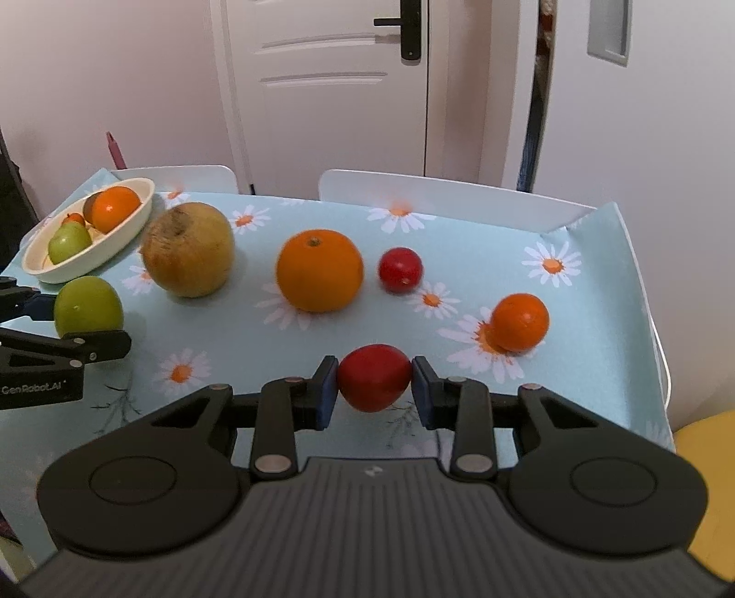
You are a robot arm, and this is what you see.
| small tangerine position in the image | (518, 322) |
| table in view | Yes. |
